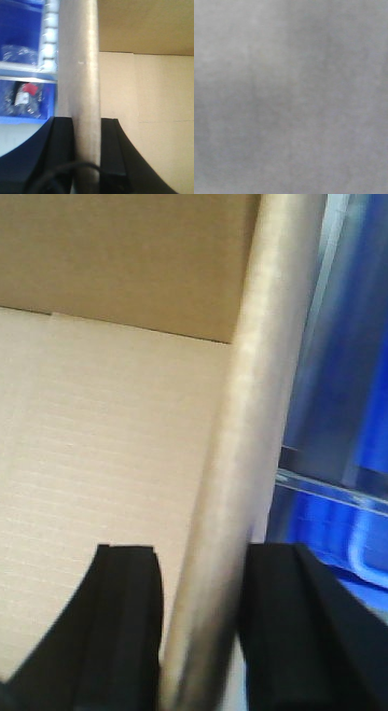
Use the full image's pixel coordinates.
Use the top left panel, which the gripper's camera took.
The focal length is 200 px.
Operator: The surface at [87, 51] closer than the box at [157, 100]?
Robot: yes
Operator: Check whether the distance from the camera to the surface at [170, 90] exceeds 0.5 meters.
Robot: no
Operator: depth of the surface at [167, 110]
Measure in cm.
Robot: around 36.3 centimeters
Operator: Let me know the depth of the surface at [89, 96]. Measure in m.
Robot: around 0.101 meters
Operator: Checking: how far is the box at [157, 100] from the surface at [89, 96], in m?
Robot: around 0.284 meters
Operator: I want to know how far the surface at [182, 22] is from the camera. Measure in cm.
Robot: around 27.9 centimeters
